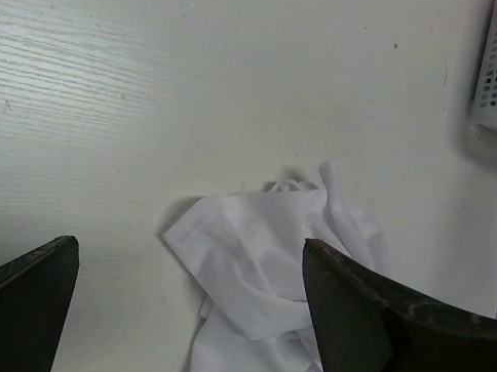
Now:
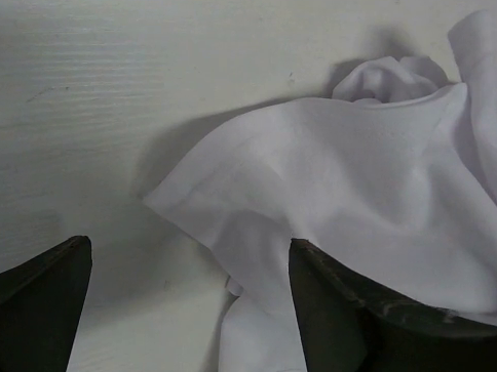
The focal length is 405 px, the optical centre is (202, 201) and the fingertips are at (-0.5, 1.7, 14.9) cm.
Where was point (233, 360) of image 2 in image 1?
[200, 371]
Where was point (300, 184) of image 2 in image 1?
[248, 237]
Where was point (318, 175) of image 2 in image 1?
[257, 233]
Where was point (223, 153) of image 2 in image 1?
[211, 205]
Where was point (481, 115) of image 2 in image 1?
[333, 203]
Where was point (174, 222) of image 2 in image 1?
[176, 252]
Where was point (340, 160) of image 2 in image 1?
[267, 225]
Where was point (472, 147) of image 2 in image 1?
[332, 219]
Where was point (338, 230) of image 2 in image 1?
[269, 262]
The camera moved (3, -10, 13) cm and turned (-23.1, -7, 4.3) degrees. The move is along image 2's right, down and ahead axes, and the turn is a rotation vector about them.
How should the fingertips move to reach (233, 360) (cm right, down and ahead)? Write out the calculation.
Match in image 1: (200, 371)
Lens distortion: small
Without the rotation = (200, 371) rotated by (23.1, 7, -4.3) degrees = (255, 197)
Shift in y = 197 − 360 = -163 px
Pixels from centre = 197 − 201 = -4 px
Depth = (focal length × move down − pixels from centre × move ahead) ÷ shift = (405 × (-10) − (-4) × 13) ÷ (-163) = (-4050 − (-52)) ÷ (-163) = -3998 ÷ (-163) = 24.5 cm
Right of the camera = (x − centre x) × depth ÷ focal length = (233 − 202) × 24.5 ÷ 405 = 1.9 cm
Down from the camera = (y − centre y) × depth ÷ focal length = (360 − 201) × 24.5 ÷ 405 = 9.6 cm
From the fingertips = (right, down, depth) − fingertips = (1.9, 9.6, 24.5) − (-0.5, 1.7, 14.9) = (2.4, 7.9, 9.6) cm
If I closed now, would that point be between the fingertips? no
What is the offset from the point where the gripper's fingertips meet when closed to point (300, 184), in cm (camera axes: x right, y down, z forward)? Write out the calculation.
Match in image 1: (248, 237)
Lens distortion: small
Without the rotation = (248, 237) rotated by (23.1, 7, -4.3) degrees = (300, 62)
Shift in y = 62 − 184 = -122 px
Pixels from centre = 62 − 201 = -139 px
Depth = (focal length × move down − pixels from centre × move ahead) ÷ shift = (405 × (-10) − (-139) × 13) ÷ (-122) = (-4050 − (-1807)) ÷ (-122) = -2243 ÷ (-122) = 18.4 cm
Right of the camera = (x − centre x) × depth ÷ focal length = (300 − 202) × 18.4 ÷ 405 = 4.5 cm
Down from the camera = (y − centre y) × depth ÷ focal length = (184 − 201) × 18.4 ÷ 405 = -0.8 cm
From the fingertips = (right, down, depth) − fingertips = (4.5, -0.8, 18.4) − (-0.5, 1.7, 14.9) = (5.0, -2.5, 3.5) cm
If I closed now, would that point be between the fingertips? no
